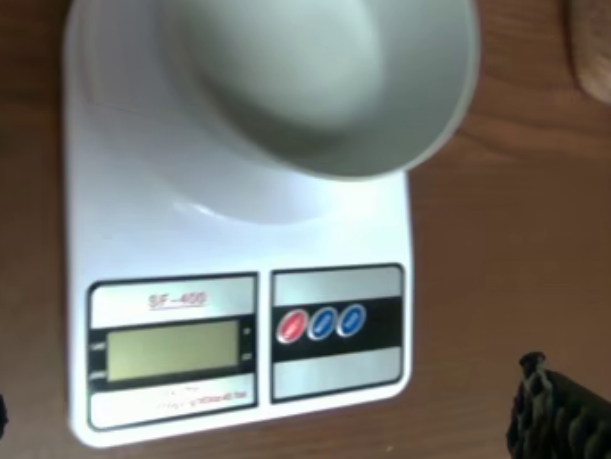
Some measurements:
If this image were displayed normally, would the display show up on the right or left half? Answer in JSON.
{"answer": "left"}
Would the display be right of centre in a horizontally flipped copy of this image? Answer in JSON.
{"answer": "yes"}
